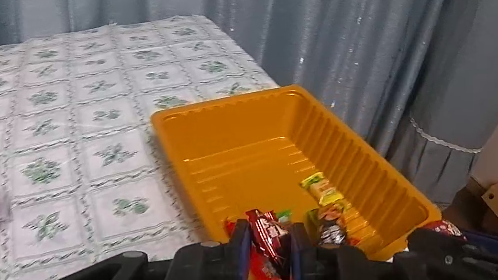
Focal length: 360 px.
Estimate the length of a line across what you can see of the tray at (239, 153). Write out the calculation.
Physical size ≈ 25.8 cm
Edge pixels: (165, 151), (408, 181)
Size in pixels = √((408 - 165)² + (181 - 151)²) = 245 px
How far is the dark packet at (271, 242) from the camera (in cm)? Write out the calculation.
Physical size ≈ 1.4 cm
Edge pixels: (259, 252), (287, 231)
Size in pixels = √((287 - 259)² + (252 - 231)²) = 35 px
Distance = focal length · physical size / size in pixels = 360 · 1.4 / 35 = 14.4 cm
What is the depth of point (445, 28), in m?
1.148
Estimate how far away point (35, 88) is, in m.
0.503
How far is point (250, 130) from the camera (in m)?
0.471
